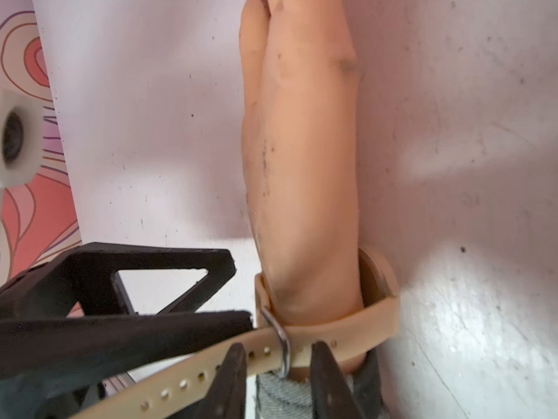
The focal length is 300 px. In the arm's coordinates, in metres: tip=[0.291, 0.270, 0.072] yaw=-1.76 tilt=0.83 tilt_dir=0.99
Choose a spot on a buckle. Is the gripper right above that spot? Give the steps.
Buckle: at (281, 332)
Spot straight below the gripper: (327, 330)
Error right in the picture ~ -0.009 m
Error up in the picture ~ 0.001 m
Picture right, in the arm's axes = (cos(yaw), sin(yaw)) = (cos(-1.76), sin(-1.76)) = (-0.188, -0.982)
Picture up, in the arm's axes = (-sin(yaw), cos(yaw)) = (0.982, -0.188)
Move = error right * picture right + error up * picture up = -0.009 * (-0.188, -0.982) + 0.001 * (0.982, -0.188) = (0.003, 0.009) m
Goal = tip + move = (0.291, 0.270) + (0.003, 0.009) = (0.294, 0.279) m
Length of the move = sqrt(0.003**2 + 0.009**2) = 0.009 m
Lined up (within 0.02 m)? 0.009 < 0.02, so yes
